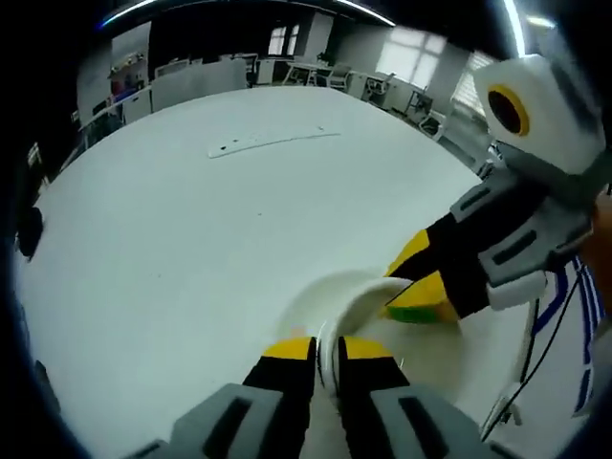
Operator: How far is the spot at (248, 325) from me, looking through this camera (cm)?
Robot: 16.0 centimetres
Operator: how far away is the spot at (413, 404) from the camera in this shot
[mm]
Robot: 45 millimetres
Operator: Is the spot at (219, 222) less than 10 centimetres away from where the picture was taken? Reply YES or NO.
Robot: NO
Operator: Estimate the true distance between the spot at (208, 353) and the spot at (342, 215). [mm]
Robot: 220 millimetres
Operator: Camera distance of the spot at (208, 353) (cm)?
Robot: 13.6 centimetres
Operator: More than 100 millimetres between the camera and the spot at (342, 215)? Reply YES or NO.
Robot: YES
